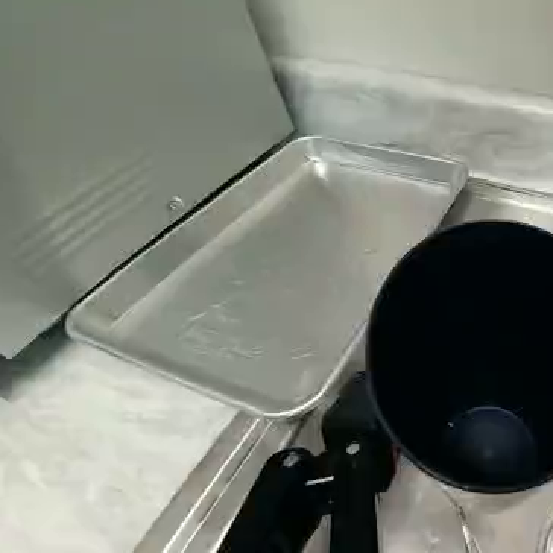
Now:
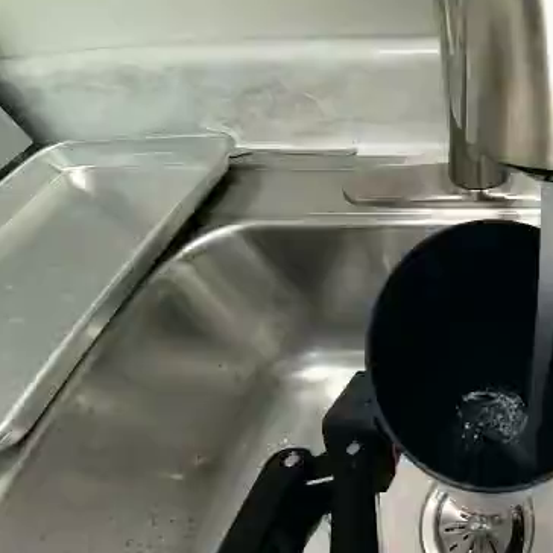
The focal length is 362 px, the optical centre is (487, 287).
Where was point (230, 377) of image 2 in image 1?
hidden
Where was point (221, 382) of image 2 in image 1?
hidden
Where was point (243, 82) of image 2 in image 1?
[488, 123]
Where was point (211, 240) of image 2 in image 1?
hidden
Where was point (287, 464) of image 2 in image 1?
on the gripper
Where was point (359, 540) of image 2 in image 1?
on the gripper
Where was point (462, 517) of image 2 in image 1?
out of view
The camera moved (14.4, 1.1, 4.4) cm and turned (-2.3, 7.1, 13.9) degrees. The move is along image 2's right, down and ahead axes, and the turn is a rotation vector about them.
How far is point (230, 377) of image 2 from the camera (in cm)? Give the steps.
Match in image 1: hidden, so can't triangulate
Depth ≈ 36.9 cm
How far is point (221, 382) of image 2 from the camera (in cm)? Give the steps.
Match in image 1: hidden, so can't triangulate
Depth ≈ 35.8 cm
